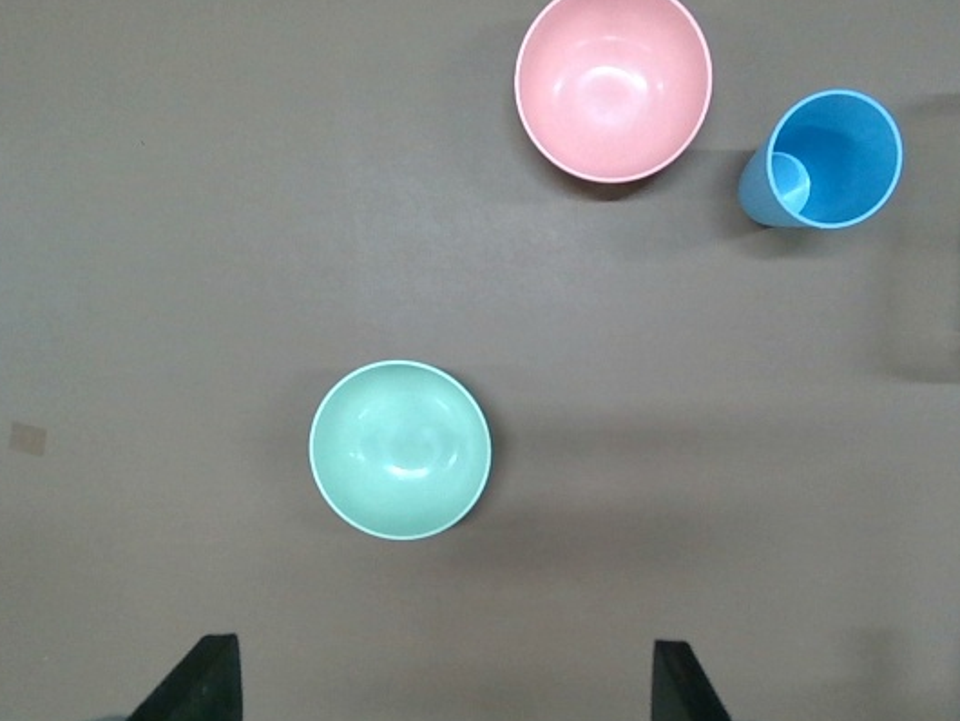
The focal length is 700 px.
Are the gripper and the pale green bowl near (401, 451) aligned to within 5 centimeters? True or false?
false
Please estimate how far the pale green bowl lies ahead of the gripper tips along its pointing axis.
40 centimeters from the fingertips.
